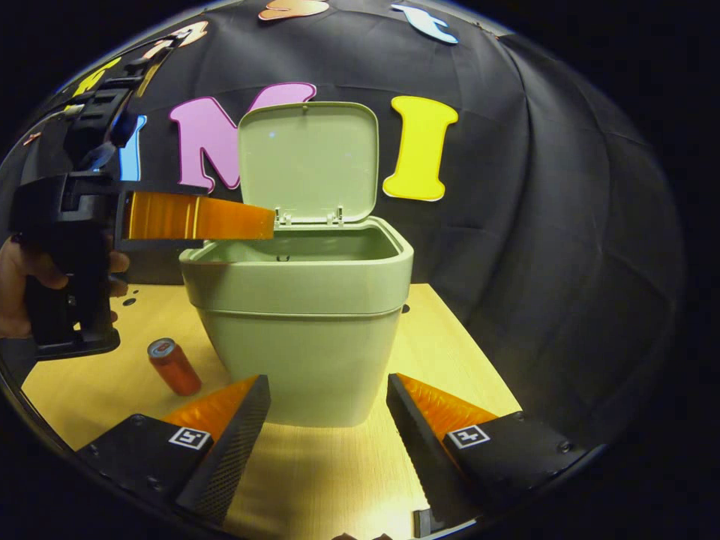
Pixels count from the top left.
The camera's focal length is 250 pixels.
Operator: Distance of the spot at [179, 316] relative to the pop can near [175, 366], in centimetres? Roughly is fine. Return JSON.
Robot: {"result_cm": 33}
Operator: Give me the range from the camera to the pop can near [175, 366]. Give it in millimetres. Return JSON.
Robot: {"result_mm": 253}
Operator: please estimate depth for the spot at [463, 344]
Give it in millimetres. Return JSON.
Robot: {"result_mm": 476}
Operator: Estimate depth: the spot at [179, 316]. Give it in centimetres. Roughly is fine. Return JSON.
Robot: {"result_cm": 50}
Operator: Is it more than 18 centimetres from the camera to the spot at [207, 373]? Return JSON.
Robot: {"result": true}
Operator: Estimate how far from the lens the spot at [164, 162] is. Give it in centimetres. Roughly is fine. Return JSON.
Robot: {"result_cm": 38}
